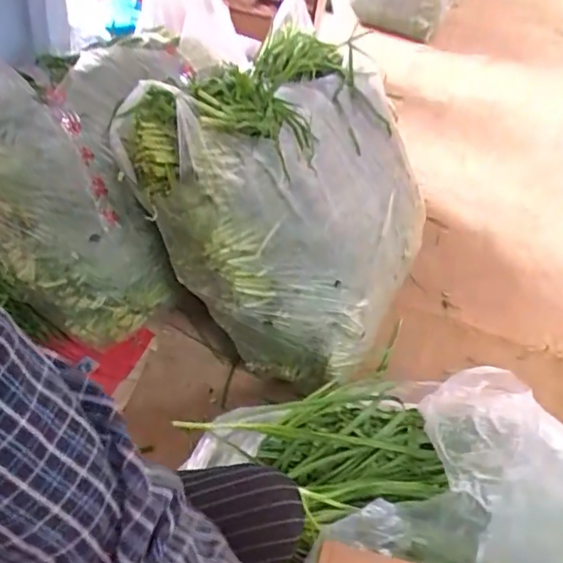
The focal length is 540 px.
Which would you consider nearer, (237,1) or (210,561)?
(210,561)

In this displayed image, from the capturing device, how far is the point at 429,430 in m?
0.808

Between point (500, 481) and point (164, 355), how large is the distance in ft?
2.270

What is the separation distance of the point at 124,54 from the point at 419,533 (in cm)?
86.5

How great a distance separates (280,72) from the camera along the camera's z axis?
973mm

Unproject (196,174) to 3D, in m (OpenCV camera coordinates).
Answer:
(-0.124, -0.157, 0.797)

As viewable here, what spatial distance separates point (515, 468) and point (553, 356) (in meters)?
0.673

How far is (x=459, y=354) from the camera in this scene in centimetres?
131.2

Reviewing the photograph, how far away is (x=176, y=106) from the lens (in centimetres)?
78.7

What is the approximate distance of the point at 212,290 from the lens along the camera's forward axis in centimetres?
92.2

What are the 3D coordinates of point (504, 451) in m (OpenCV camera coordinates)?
(0.297, 0.227, 0.722)

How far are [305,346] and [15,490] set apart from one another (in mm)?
734

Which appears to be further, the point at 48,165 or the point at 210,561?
the point at 48,165

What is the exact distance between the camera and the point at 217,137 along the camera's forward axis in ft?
2.610

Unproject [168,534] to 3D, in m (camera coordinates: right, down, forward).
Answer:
(-0.068, 0.151, 0.325)

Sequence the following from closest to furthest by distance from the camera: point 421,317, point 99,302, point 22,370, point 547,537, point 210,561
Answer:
point 22,370, point 210,561, point 547,537, point 99,302, point 421,317

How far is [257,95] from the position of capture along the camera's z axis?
821 millimetres

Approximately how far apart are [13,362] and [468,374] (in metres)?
0.779

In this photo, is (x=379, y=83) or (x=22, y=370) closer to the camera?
(x=22, y=370)

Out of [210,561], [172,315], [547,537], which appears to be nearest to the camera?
[210,561]

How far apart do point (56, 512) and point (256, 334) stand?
695mm

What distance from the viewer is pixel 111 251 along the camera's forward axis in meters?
0.962

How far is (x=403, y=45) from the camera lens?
192.0cm
